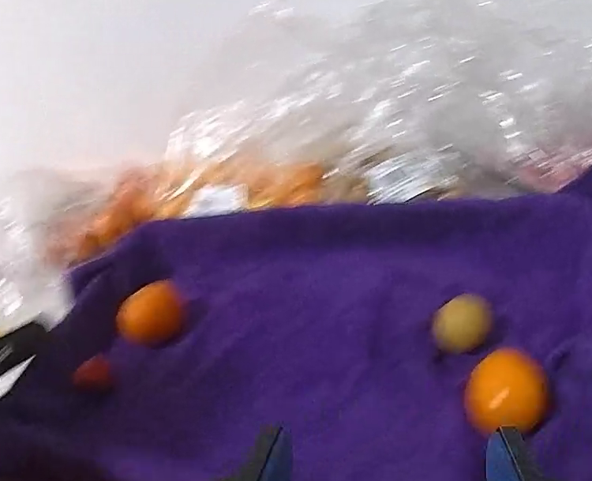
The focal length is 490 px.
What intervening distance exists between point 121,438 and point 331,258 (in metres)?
0.175

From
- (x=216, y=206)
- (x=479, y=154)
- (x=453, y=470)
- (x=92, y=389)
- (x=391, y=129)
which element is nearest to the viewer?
(x=453, y=470)

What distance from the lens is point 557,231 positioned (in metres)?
0.256

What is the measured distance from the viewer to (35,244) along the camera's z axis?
40.7 cm

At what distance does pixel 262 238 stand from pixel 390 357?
0.144 metres

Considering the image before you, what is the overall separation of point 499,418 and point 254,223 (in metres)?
0.223

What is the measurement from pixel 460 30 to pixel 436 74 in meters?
0.040

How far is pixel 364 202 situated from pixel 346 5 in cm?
20.5

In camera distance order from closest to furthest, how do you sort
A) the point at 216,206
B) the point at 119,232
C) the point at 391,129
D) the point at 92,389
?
the point at 92,389, the point at 391,129, the point at 216,206, the point at 119,232

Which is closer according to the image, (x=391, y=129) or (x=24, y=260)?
(x=391, y=129)

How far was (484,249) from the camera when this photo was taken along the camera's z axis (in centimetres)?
28.2

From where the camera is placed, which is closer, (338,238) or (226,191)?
(338,238)

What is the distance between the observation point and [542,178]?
29.8 cm

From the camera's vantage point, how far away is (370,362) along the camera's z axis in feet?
0.779

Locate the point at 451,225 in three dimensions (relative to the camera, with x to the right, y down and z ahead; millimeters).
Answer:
(97, -11, 293)

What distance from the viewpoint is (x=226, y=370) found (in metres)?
0.264

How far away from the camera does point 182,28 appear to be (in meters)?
0.450

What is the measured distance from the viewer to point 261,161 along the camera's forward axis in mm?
412

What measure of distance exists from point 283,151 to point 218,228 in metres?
0.095

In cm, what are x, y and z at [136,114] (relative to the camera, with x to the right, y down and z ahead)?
(-17.9, -14.1, 50.8)

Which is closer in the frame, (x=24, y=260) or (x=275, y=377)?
(x=275, y=377)

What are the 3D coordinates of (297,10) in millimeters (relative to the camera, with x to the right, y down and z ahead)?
(-6, -211, 413)

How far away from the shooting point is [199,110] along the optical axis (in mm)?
443
